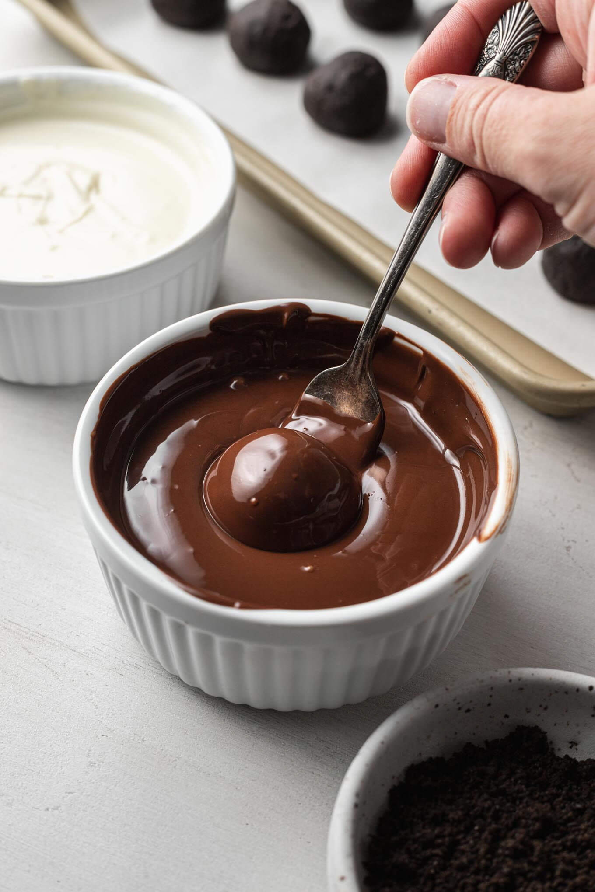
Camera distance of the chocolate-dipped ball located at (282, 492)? Roughly 11.4 inches.
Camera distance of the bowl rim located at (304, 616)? Roughly 10.5 inches.
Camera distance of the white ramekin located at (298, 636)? Roughly 10.5 inches.
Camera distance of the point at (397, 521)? Roughly 11.7 inches.
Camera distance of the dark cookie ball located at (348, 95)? Roughly 17.1 inches.
